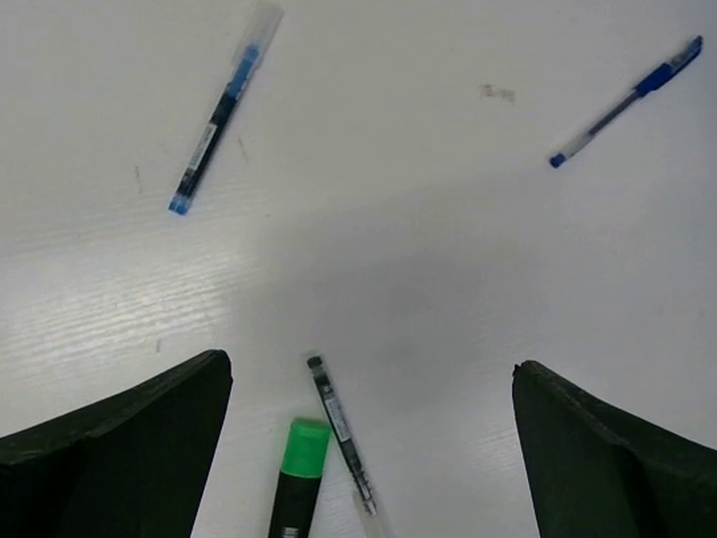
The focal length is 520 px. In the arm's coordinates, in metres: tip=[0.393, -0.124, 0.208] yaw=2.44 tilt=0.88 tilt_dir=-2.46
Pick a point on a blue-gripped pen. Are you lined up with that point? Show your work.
Blue-gripped pen: at (625, 101)
Going straight down, the gripper lands at: (317, 326)
Gap right in the image ≈ 0.219 m
Gap up in the image ≈ 0.160 m
Image right, in the arm's axes = (cos(yaw), sin(yaw)) = (cos(2.44), sin(2.44)) = (-0.764, 0.645)
Image up, in the arm's axes = (-sin(yaw), cos(yaw)) = (-0.645, -0.764)
Move = gap right × image right + gap up × image up = 0.219 × (-0.764, 0.645) + 0.160 × (-0.645, -0.764) = (-0.271, 0.019) m
New position = tip + move = (0.393, -0.124) + (-0.271, 0.019) = (0.122, -0.105) m
Distance to move = √((-0.271)² + 0.019²) = 0.272 m
Lined up (within 0.02 m)? 0.272 ≥ 0.02, so no
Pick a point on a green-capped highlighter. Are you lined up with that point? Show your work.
Green-capped highlighter: at (294, 501)
Going straight down, the gripper lands at: (317, 326)
Gap right in the image ≈ -0.015 m
Gap up in the image ≈ -0.109 m
Image right, in the arm's axes = (cos(yaw), sin(yaw)) = (cos(2.44), sin(2.44)) = (-0.764, 0.645)
Image up, in the arm's axes = (-sin(yaw), cos(yaw)) = (-0.645, -0.764)
Move = gap right × image right + gap up × image up = -0.015 × (-0.764, 0.645) + (-0.109) × (-0.645, -0.764) = (0.082, 0.074) m
New position = tip + move = (0.393, -0.124) + (0.082, 0.074) = (0.475, -0.050) m
Distance to move = √(0.082² + 0.074²) = 0.110 m
Lined up (within 0.02 m)? 0.110 ≥ 0.02, so no
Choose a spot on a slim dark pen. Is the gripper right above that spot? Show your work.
Slim dark pen: at (347, 450)
Going straight down, the gripper lands at: (317, 326)
Gap right in the image ≈ 0.020 m
Gap up in the image ≈ -0.081 m
Image right, in the arm's axes = (cos(yaw), sin(yaw)) = (cos(2.44), sin(2.44)) = (-0.764, 0.645)
Image up, in the arm's axes = (-sin(yaw), cos(yaw)) = (-0.645, -0.764)
Move = gap right × image right + gap up × image up = 0.020 × (-0.764, 0.645) + (-0.081) × (-0.645, -0.764) = (0.037, 0.075) m
New position = tip + move = (0.393, -0.124) + (0.037, 0.075) = (0.430, -0.049) m
Distance to move = √(0.037² + 0.075²) = 0.084 m
Lined up (within 0.02 m)? 0.084 ≥ 0.02, so no
